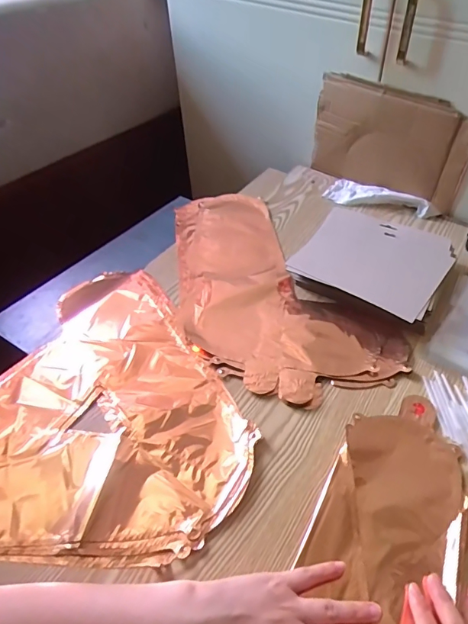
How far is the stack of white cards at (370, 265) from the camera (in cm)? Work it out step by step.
Opposite edges: (313, 233), (438, 286)
True span: about 19.9 cm
Span in pixels = sqrt((438 - 313)^2 + (286 - 233)^2) = 136 px
Focal length: about 430 px
Depth = focal length * true span / span in pixels = 430 * 19.9 / 136 = 62.9 cm
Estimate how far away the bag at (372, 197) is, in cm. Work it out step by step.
Opposite edges: (323, 192), (438, 211)
True span: about 21.0 cm
Span in pixels = sqrt((438 - 323)^2 + (211 - 192)^2) = 117 px
Depth = focal length * true span / span in pixels = 430 * 21.0 / 117 = 77.2 cm
